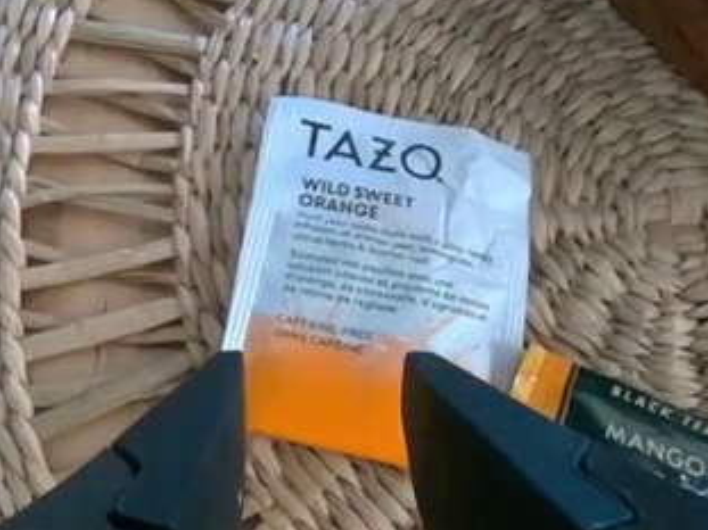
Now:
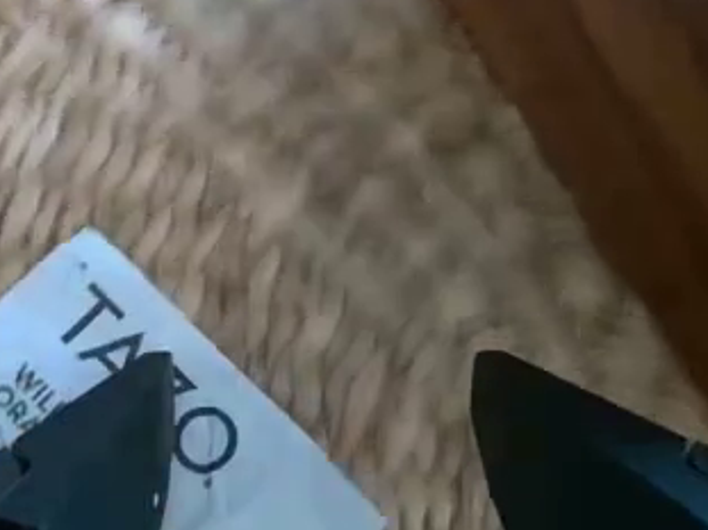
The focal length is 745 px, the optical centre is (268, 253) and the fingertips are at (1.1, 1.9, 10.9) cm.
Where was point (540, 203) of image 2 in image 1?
[621, 41]
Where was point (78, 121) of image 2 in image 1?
[323, 31]
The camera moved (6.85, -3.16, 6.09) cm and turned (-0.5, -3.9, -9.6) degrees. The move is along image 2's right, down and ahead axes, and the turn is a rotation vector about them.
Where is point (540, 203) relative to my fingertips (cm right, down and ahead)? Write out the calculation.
Match in image 1: (621, 41)
Lens distortion: small
With the camera's turn undone = (621, 41) rotated by (0.5, 3.9, 9.6) degrees = (719, 95)
Shift in x = 719 - 540 = 179 px
Pixels from centre = 719 - 268 = 451 px
Depth = (focal length * move right - pixels from centre * move ahead) / shift = (745 * 6.85 - 451 * 6.09) / 179 = (5103.25 - 2746.59) / 179 = 2356.66 / 179 = 13.2 cm
Right of the camera = (x - centre x) * depth / focal length = (540 - 268) * 13.2 / 745 = 4.8 cm
Down from the camera = (y - centre y) * depth / focal length = (203 - 253) * 13.2 / 745 = -0.9 cm
Offset = (right, down, depth) - fingertips = (4.8, -0.9, 13.2) - (1.1, 1.9, 10.9) = (3.7, -2.8, 2.3) cm
Is that point where the fingertips would close? no
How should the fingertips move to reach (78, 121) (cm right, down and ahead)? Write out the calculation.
Match in image 1: (323, 31)
Lens distortion: small
With the camera's turn undone = (323, 31) rotated by (0.5, 3.9, 9.6) degrees = (412, 39)
Shift in x = 412 - 78 = 334 px
Pixels from centre = 412 - 268 = 144 px
Depth = (focal length * move right - pixels from centre * move ahead) / shift = (745 * 6.85 - 144 * 6.09) / 334 = (5103.25 - 876.96) / 334 = 4226.29 / 334 = 12.7 cm
Right of the camera = (x - centre x) * depth / focal length = (78 - 268) * 12.7 / 745 = -3.2 cm
Down from the camera = (y - centre y) * depth / focal length = (121 - 253) * 12.7 / 745 = -2.3 cm
Offset = (right, down, depth) - fingertips = (-3.2, -2.3, 12.7) - (1.1, 1.9, 10.9) = (-4.3, -4.2, 1.8) cm
Is that point where the fingertips would close? no
